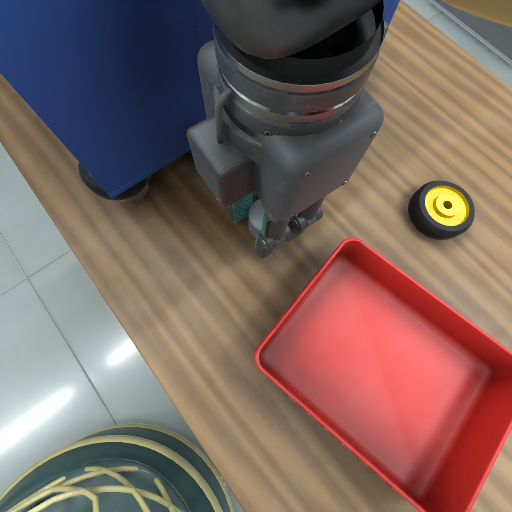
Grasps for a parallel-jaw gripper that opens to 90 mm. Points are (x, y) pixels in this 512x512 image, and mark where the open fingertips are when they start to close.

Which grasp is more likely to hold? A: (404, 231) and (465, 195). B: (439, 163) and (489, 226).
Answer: A

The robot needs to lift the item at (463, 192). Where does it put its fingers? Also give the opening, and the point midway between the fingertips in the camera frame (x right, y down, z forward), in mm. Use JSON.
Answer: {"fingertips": [[408, 183], [465, 245]], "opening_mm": 79, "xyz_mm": [178, -42, 302]}

